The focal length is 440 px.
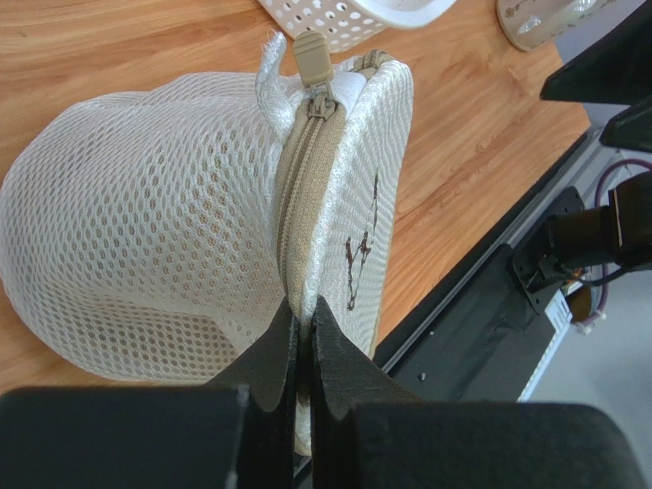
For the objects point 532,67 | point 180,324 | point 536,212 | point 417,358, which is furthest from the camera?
point 532,67

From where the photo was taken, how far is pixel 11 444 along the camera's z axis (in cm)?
3.0

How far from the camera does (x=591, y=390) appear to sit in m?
0.512

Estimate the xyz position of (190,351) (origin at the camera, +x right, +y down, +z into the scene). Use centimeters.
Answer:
(-5.3, 4.2, 16.9)

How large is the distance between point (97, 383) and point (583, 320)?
52.2 centimetres

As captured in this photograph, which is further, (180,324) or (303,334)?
(180,324)

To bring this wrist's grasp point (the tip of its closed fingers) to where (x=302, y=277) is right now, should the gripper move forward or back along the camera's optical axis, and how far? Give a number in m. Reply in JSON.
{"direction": "back", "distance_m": 0.032}

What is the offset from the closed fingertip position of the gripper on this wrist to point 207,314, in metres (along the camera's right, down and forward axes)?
(-0.036, 0.005, 0.007)

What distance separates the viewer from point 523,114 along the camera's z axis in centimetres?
55.5

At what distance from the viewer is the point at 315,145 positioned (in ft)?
0.392

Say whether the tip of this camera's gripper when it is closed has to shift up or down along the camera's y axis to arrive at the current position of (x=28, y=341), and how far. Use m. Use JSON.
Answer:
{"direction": "down", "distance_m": 0.028}

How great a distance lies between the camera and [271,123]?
0.122 meters

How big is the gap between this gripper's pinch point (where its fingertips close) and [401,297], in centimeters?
23.4

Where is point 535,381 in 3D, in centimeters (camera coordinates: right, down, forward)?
(21.1, 13.8, 45.1)

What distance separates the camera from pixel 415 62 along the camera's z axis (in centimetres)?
44.7

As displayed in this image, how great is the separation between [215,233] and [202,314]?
37 mm

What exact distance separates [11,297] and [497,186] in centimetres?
45.3

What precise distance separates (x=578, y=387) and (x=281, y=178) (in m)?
0.510

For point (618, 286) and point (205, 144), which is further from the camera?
point (618, 286)

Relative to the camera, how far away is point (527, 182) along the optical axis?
53.0cm

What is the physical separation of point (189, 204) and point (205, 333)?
5.3 cm

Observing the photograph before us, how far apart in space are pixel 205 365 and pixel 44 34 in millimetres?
218

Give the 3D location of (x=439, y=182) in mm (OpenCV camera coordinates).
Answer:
(108, -60, 430)

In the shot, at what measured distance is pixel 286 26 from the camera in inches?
13.23

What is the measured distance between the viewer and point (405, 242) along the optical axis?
1.269 feet

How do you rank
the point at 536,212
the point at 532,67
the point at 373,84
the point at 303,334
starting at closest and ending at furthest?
the point at 303,334 → the point at 373,84 → the point at 536,212 → the point at 532,67

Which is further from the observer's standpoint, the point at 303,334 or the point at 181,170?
the point at 181,170
